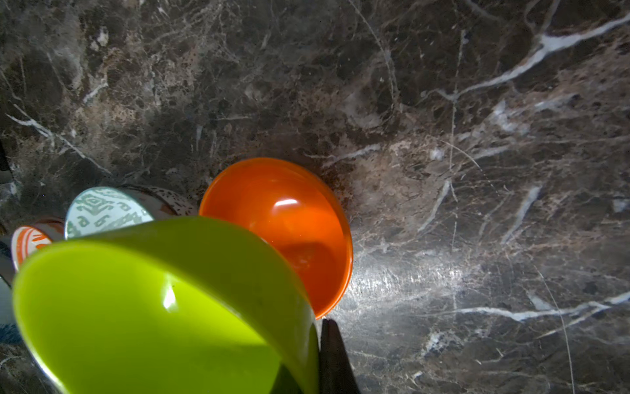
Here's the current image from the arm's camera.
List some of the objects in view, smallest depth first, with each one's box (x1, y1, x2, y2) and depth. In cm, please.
- white patterned bowl: [65, 187, 173, 239], 17.6 cm
- orange bowl: [199, 158, 353, 319], 17.6 cm

